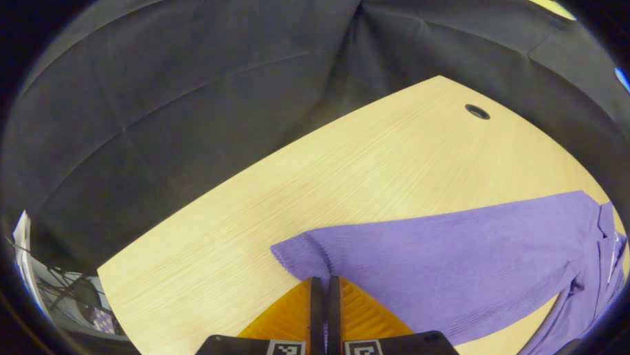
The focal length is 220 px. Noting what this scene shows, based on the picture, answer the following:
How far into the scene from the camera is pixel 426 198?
20.5 cm

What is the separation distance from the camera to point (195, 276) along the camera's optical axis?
145 millimetres

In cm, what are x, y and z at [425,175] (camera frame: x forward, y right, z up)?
(22.7, 12.5, 0.3)

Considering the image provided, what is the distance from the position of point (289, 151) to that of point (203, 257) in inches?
6.32

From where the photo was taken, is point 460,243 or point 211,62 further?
point 211,62

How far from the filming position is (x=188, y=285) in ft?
0.45

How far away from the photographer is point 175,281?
0.14m

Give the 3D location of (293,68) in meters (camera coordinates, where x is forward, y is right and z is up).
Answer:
(0.678, -0.078, 0.430)

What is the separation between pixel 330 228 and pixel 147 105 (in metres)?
0.60

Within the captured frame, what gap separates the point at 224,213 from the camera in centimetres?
19.1

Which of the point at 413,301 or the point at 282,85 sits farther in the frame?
the point at 282,85

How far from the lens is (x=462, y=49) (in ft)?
1.47

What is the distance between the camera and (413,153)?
25.5 centimetres

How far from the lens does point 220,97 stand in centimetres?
57.7

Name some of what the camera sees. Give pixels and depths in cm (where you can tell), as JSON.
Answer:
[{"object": "table", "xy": [297, 195], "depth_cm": 20.8}, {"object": "purple sleeve", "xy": [435, 257], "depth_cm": 15.5}, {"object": "garment", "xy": [600, 264]}]

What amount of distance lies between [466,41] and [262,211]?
29.42 inches

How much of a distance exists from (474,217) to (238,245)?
0.752ft

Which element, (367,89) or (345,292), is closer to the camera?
(345,292)
